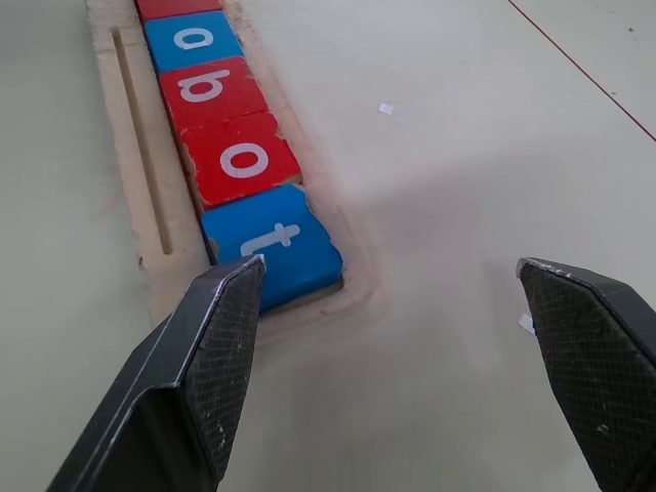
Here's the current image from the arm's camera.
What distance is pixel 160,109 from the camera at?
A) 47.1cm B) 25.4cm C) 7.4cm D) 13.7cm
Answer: D) 13.7cm
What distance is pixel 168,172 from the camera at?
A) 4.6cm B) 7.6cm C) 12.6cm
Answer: C) 12.6cm
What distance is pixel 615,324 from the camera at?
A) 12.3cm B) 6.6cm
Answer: B) 6.6cm
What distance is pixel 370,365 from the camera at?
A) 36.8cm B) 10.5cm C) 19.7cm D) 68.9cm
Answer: B) 10.5cm
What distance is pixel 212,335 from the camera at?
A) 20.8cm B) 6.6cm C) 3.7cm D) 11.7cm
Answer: B) 6.6cm
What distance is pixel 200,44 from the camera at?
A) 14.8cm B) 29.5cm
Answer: A) 14.8cm
